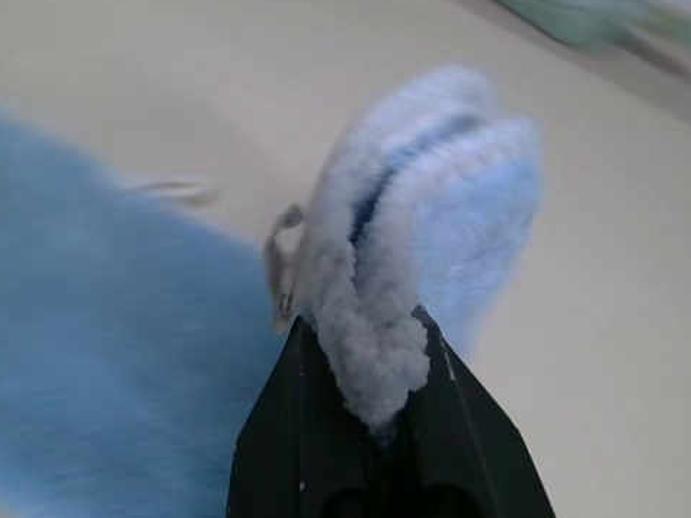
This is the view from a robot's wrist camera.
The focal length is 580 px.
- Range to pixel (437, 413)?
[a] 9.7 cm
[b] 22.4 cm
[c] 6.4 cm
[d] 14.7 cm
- c
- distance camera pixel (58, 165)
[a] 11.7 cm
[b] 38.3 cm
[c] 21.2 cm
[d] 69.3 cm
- c
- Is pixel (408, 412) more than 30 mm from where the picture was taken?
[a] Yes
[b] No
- a
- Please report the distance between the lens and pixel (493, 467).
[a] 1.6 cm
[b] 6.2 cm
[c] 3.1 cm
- b
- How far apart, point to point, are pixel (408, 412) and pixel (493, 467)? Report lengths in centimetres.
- 1.1 cm.
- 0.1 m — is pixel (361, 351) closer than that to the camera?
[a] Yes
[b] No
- a
